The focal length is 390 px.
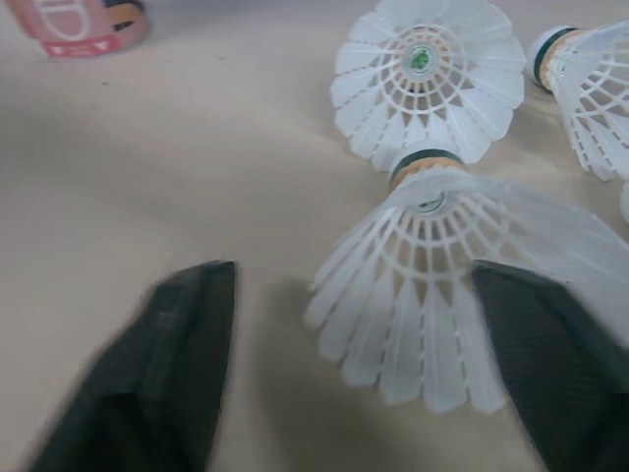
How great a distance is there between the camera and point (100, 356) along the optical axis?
0.200ft

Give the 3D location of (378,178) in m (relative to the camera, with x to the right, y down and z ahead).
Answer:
(0.024, -0.023, 0.149)

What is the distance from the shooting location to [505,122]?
0.16m

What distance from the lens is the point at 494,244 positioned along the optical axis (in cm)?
12.0

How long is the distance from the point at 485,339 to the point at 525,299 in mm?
29

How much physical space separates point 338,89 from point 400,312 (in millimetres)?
100

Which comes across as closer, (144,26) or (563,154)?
(563,154)

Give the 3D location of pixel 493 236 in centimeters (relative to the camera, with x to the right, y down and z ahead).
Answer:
(5.6, -0.1, 12.1)

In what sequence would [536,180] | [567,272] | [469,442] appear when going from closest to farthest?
[469,442], [567,272], [536,180]

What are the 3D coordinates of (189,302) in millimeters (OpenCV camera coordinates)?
(-23, 12, 69)

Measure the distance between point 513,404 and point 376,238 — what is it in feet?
0.21

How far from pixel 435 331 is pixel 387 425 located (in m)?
0.03

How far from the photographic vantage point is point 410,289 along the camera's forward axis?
115 millimetres

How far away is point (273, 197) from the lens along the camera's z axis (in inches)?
5.54

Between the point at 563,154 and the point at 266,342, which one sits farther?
the point at 563,154

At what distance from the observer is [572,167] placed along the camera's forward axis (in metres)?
0.15

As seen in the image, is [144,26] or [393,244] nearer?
[393,244]

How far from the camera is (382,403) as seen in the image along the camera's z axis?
9.6cm

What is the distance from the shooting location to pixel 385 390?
9.8 cm

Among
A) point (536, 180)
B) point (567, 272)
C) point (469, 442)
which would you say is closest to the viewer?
point (469, 442)

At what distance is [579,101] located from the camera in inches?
6.06

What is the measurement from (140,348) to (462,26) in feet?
0.52

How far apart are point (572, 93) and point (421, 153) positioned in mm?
74
